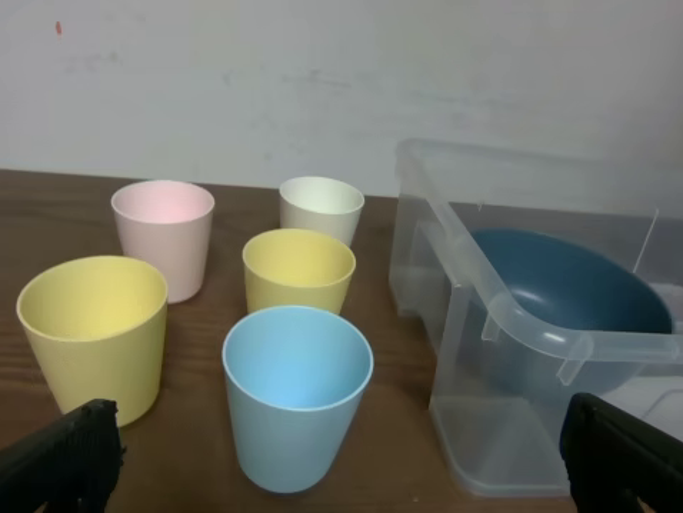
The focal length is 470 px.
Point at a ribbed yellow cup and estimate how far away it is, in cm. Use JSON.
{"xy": [92, 305], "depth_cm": 29.2}
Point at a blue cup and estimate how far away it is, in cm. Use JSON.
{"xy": [297, 355], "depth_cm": 27.6}
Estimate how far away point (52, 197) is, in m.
0.51
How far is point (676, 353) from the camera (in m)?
0.19
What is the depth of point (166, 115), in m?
0.55
